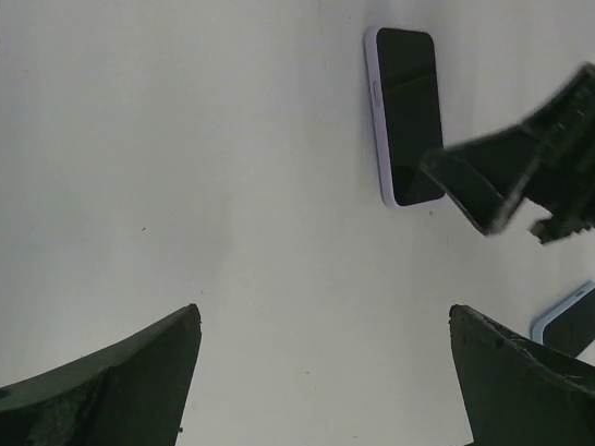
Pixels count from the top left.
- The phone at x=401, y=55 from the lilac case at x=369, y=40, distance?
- 3.0 cm
